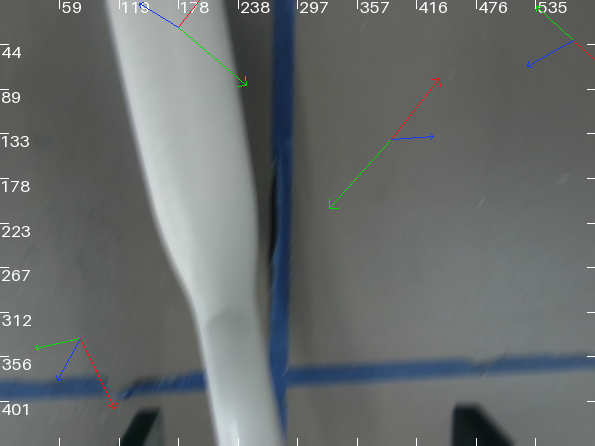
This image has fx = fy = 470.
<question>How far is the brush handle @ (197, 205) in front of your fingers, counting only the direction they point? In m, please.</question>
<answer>0.016 m</answer>
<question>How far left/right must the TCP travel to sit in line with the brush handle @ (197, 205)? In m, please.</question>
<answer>left by 0.038 m</answer>
